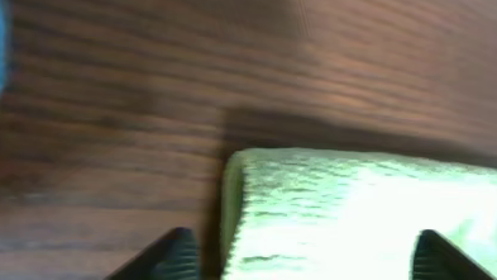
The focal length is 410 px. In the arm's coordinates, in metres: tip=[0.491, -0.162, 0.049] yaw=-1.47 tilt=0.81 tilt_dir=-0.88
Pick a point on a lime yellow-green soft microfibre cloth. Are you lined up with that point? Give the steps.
Lime yellow-green soft microfibre cloth: pixel (329, 210)
Going straight down, the gripper lands at: (187, 198)
Gap right in the picture ≈ 0.044 m
Gap up in the picture ≈ -0.006 m
Picture right, in the arm's axes = (cos(yaw), sin(yaw)) = (cos(-1.47), sin(-1.47)) = (0.101, -0.995)
Picture up, in the arm's axes = (-sin(yaw), cos(yaw)) = (0.995, 0.101)
Move = gap right · picture right + gap up · picture up = 0.044 · (0.101, -0.995) + (-0.006) · (0.995, 0.101) = (-0.002, -0.044) m
New position = tip + move = (0.491, -0.162) + (-0.002, -0.044) = (0.489, -0.206) m
Length of the move = √((-0.002)² + (-0.044)²) = 0.044 m
Lined up (within 0.02 m)? 0.044 ≥ 0.02, so no
